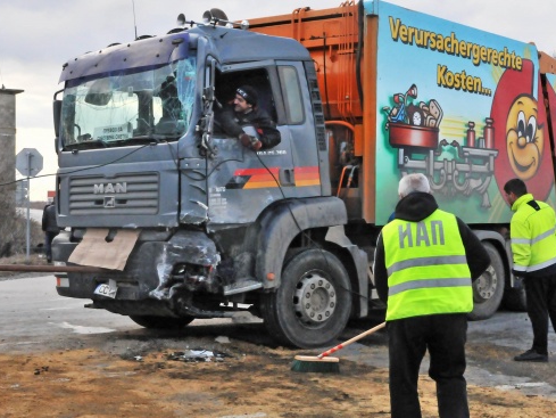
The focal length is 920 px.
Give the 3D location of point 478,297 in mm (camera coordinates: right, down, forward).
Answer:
(2506, 1111, 11503)

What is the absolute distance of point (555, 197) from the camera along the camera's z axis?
1254cm

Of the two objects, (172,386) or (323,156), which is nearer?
(172,386)

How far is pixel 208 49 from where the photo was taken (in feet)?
27.5

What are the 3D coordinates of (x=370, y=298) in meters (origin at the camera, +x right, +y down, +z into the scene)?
(0.98, 0.96, 9.83)

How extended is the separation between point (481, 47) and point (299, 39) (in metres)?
2.54

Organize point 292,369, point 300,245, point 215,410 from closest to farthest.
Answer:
1. point 215,410
2. point 292,369
3. point 300,245

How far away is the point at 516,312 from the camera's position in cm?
1269

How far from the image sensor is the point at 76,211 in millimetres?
9116

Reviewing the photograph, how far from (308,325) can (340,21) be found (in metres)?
3.30

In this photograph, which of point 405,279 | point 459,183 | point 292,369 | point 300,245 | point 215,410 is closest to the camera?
point 405,279

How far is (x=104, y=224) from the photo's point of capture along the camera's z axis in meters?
8.80

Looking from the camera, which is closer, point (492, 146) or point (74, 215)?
point (74, 215)

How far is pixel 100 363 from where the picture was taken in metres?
8.04

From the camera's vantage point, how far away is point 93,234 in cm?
895

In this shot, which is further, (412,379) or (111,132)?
(111,132)

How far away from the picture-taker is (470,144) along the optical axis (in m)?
11.0

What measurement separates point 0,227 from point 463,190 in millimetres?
17347

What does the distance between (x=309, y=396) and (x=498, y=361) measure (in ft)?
8.54

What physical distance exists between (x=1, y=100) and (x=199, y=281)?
108ft

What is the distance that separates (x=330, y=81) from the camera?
995 cm

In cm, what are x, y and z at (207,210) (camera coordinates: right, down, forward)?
(-63, 1, 830)

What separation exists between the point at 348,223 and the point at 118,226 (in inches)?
99.5
